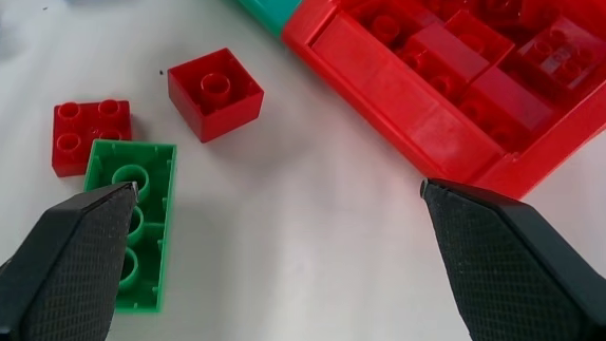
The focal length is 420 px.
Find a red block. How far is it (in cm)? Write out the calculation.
Location: (215, 94)
Edge pixels: (198, 58), (234, 129)
Apparent span = sqrt((234 - 198)^2 + (129 - 58)^2) = 80 px
True span ≈ 3.5 cm
Depth = focal length * true span / apparent span = 420 * 3.5 / 80 = 18.4 cm
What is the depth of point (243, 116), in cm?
19.1
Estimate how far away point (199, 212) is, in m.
0.174
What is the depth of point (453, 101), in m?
0.179
